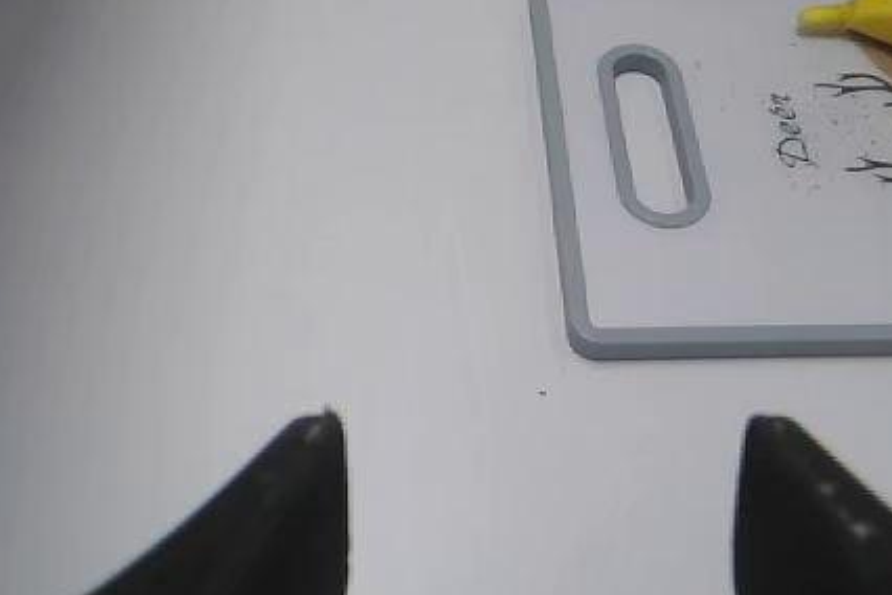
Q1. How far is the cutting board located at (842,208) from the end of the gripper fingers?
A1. About 35.4 cm

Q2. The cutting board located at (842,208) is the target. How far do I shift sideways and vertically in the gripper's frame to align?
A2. 13.3 cm right, 7.9 cm down

